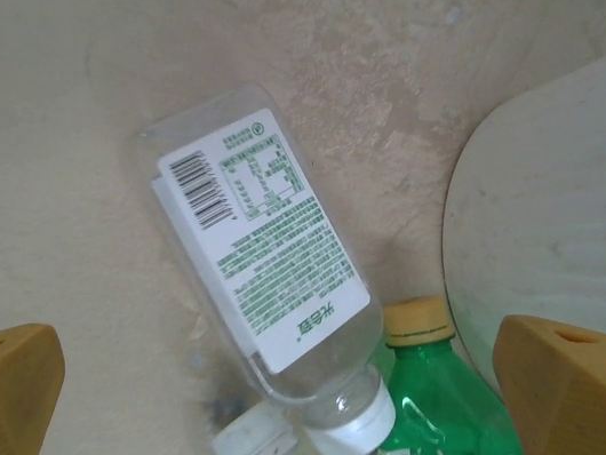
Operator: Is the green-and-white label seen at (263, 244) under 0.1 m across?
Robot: Yep.
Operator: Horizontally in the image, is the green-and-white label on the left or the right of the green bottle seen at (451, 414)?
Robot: Left.
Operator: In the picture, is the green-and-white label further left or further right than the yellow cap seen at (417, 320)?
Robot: Left.
